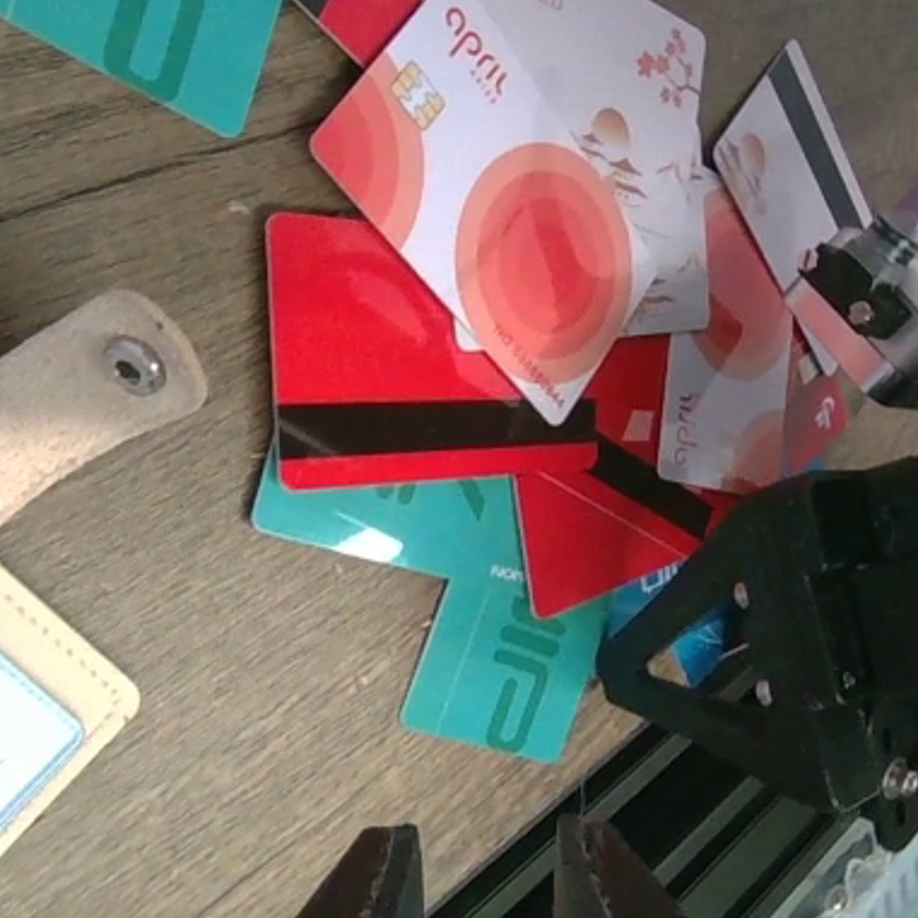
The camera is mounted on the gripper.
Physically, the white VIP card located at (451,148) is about nine centimetres in length.
